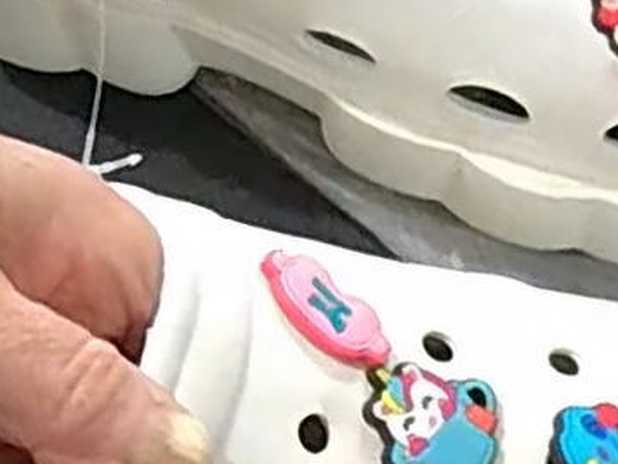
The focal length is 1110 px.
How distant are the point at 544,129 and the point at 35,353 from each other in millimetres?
153

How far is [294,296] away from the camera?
21.5 centimetres

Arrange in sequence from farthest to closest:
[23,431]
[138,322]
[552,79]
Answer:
[552,79] > [138,322] > [23,431]

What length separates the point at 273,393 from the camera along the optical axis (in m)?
0.210

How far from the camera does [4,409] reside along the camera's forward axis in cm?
17.5

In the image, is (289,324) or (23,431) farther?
(289,324)

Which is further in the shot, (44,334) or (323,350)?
(323,350)

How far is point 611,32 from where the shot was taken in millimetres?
264

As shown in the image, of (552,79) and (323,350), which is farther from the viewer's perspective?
(552,79)

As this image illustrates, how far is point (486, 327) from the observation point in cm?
23.5

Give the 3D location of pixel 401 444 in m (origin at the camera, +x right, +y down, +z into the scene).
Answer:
(0.017, 0.040, 0.214)

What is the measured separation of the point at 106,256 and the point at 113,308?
0.010 metres

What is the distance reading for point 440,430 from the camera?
8.49 inches

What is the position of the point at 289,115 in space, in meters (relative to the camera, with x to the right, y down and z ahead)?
(-0.006, -0.035, 0.333)

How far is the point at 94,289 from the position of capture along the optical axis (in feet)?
0.642

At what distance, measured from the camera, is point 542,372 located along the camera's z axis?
23.0cm

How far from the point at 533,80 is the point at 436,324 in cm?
7.5

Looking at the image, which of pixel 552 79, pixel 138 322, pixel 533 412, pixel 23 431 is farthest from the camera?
pixel 552 79

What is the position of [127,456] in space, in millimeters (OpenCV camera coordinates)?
(-29, 36, 182)

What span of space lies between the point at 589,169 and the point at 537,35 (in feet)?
0.129

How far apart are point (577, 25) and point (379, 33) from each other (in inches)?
1.87

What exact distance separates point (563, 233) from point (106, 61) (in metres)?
0.139

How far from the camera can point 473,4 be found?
26.7cm
